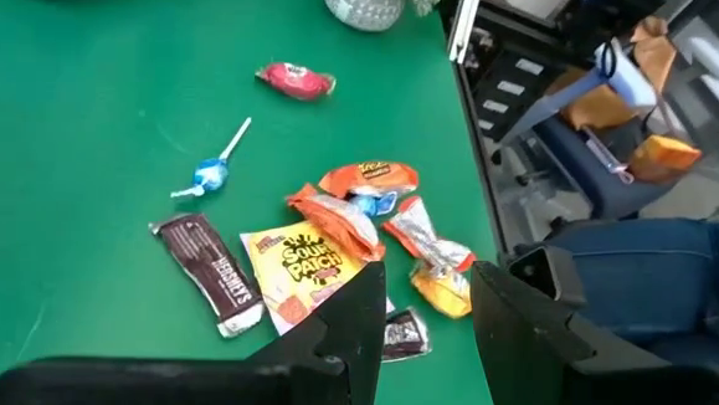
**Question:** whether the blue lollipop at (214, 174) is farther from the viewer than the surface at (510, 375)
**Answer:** yes

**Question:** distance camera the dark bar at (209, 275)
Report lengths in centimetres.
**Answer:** 23.4 cm, roughly.

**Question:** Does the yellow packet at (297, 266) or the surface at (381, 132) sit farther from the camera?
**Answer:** The surface at (381, 132) is further.

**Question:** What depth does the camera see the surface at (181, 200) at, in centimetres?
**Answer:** About 26.5 cm.

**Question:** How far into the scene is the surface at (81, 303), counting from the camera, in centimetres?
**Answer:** 21.3 cm, roughly.

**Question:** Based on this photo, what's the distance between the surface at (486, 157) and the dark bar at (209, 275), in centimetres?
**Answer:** approx 29.1 cm

